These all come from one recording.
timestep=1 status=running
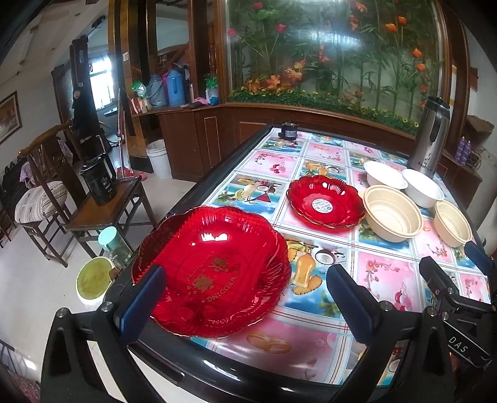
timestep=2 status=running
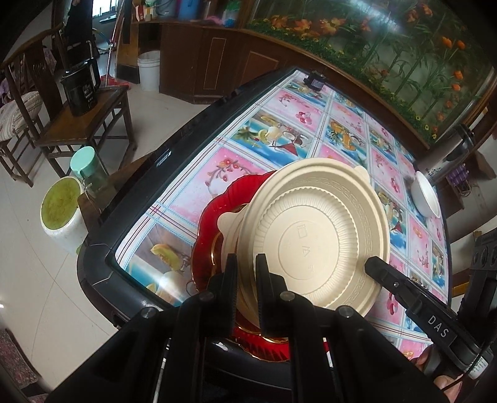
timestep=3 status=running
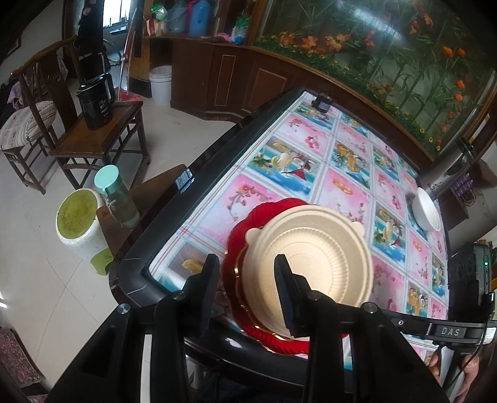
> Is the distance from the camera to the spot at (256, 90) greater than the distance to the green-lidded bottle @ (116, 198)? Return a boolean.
True
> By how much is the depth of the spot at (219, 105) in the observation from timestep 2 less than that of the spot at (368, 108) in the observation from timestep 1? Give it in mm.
719 millimeters.
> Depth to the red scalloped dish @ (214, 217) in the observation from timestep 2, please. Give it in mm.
173 millimeters.
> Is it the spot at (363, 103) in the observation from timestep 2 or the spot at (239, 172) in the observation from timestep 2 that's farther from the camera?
The spot at (363, 103) in the observation from timestep 2.
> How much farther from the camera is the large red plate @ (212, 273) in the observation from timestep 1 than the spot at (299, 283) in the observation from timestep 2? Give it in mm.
105 millimeters.
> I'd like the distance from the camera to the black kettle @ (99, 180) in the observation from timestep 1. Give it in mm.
775 millimeters.
